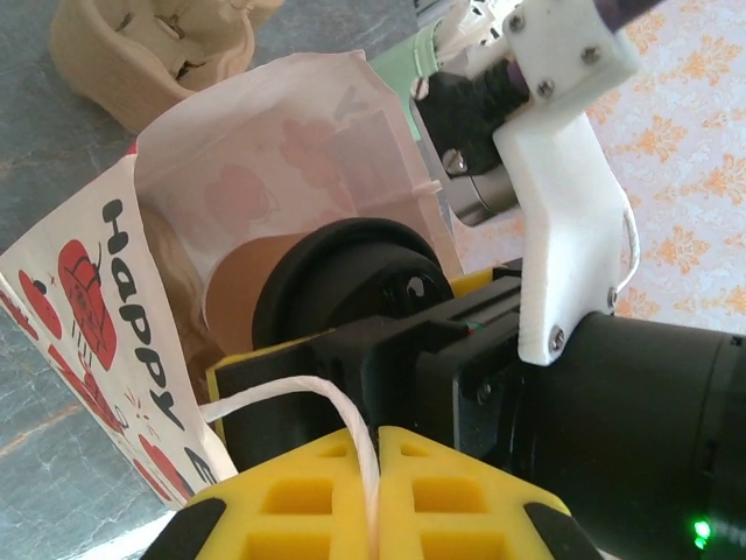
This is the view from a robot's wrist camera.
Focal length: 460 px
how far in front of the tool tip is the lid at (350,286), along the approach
0.058 m
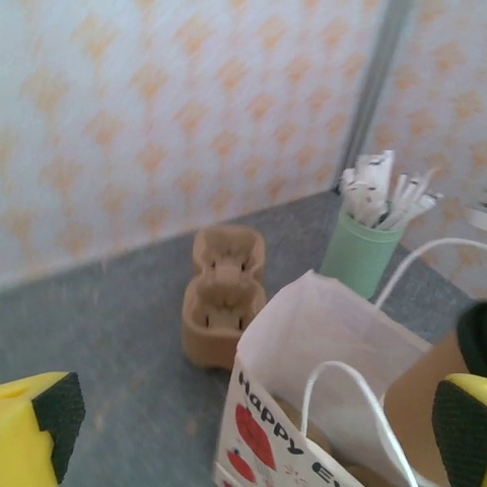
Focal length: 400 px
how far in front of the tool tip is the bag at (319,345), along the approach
0.242 m
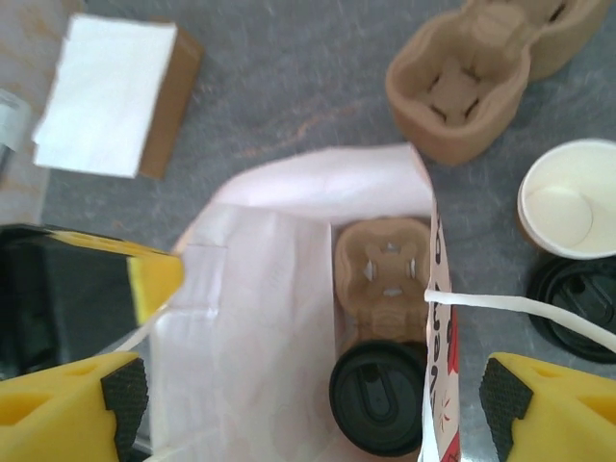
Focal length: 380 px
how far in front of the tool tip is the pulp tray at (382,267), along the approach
0.284 m
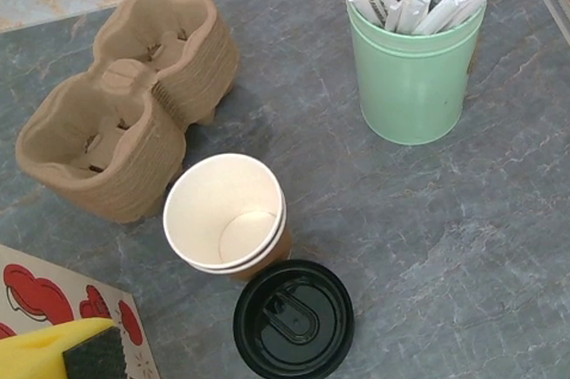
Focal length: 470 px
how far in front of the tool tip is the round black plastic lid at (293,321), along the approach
0.203 m
